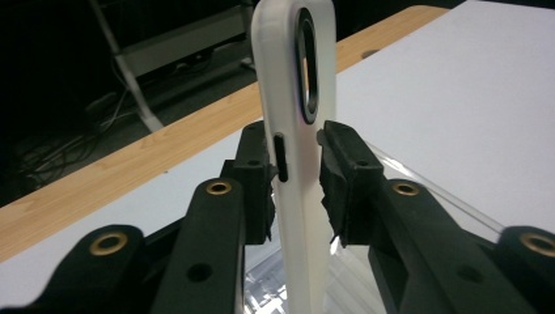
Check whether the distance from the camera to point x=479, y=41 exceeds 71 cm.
no

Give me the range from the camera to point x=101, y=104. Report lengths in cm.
The depth is 166.5 cm.

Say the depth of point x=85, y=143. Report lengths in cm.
The depth is 148.2 cm.

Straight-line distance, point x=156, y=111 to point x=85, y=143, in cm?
Close to 39.1 cm.

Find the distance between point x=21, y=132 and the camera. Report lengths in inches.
It's 53.4 in away.

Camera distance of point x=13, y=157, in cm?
About 135.4 cm from the camera.

